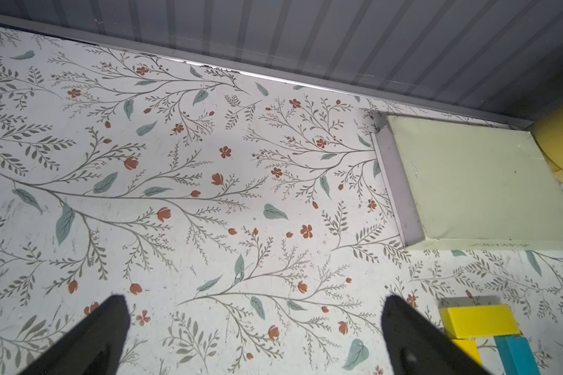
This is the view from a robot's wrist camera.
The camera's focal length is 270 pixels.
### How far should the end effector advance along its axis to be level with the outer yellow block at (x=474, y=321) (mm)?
130 mm.

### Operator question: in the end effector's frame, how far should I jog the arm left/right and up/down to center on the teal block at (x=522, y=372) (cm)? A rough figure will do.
The gripper should go 29 cm right and 24 cm down.

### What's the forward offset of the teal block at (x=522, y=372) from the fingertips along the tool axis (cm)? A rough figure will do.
About 10 cm.

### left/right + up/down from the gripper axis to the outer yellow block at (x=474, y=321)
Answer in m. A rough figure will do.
Shift 0.25 m right and 0.21 m down.

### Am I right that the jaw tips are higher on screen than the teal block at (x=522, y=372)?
Yes.

